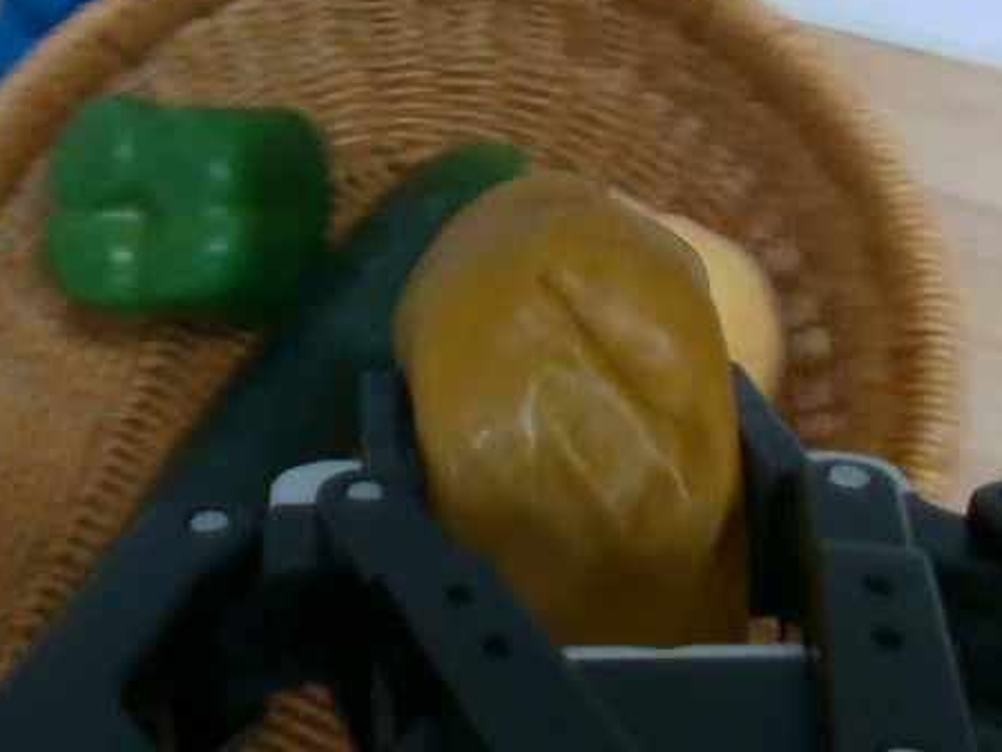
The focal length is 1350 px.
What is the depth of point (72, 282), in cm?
36.6
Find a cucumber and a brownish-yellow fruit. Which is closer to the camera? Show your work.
Cucumber: pixel (286, 411), depth ≈ 35.8 cm
Brownish-yellow fruit: pixel (561, 333), depth ≈ 16.5 cm
Depths: 16.5 < 35.8
Closer: brownish-yellow fruit
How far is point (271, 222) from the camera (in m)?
0.369
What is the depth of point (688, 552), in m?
0.156
